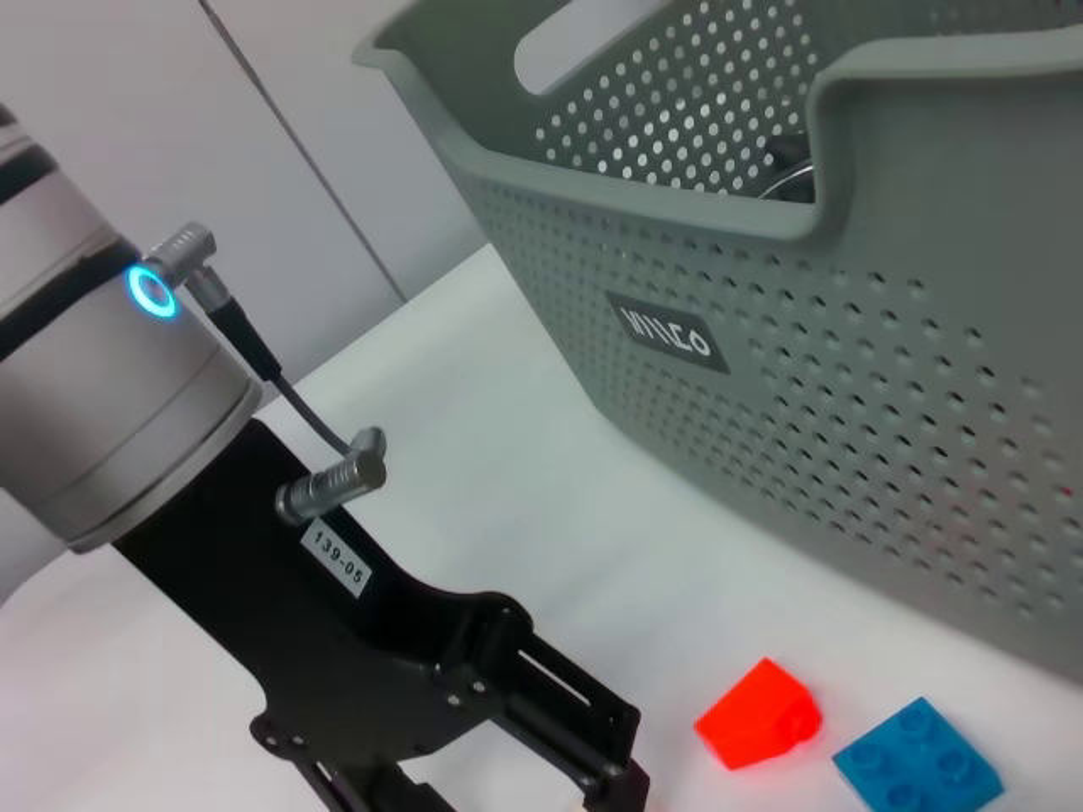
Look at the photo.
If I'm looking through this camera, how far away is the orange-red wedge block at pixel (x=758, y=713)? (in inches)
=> 11.7 inches
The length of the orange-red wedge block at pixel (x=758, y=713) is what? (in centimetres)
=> 3.3 centimetres
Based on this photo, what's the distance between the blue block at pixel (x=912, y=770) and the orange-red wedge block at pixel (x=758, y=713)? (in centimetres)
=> 4.5 centimetres
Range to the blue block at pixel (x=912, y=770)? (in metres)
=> 0.270 metres
